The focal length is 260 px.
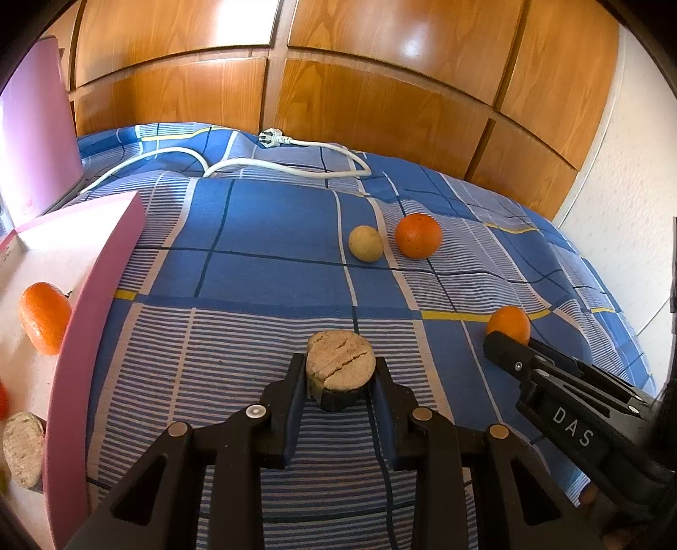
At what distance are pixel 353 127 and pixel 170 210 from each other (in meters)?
0.307

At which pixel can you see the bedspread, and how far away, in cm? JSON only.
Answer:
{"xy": [271, 237], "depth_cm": 18.7}

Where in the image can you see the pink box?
[106,270]

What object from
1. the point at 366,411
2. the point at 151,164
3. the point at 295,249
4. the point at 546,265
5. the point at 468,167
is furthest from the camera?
the point at 468,167

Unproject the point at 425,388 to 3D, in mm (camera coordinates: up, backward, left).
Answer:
(-51, -129, -49)

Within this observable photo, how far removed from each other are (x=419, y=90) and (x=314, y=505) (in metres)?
0.492

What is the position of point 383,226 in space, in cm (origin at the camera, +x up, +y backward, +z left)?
(6.2, -23.0, -4.4)

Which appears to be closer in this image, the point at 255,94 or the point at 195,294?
the point at 195,294

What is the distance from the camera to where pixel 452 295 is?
190 mm

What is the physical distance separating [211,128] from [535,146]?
0.629 m

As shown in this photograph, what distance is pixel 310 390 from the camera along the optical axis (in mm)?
110

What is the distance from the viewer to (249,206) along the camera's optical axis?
19.8 cm

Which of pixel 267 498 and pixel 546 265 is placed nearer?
pixel 267 498

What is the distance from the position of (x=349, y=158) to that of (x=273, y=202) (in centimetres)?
16.6

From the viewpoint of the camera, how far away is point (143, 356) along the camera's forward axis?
0.103 meters

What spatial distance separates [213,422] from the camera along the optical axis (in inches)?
3.71

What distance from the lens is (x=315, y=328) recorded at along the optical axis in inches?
5.64

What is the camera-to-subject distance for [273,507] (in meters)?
0.075

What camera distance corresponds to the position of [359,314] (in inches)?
6.18

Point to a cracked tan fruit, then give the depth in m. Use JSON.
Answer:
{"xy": [341, 366], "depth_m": 0.105}
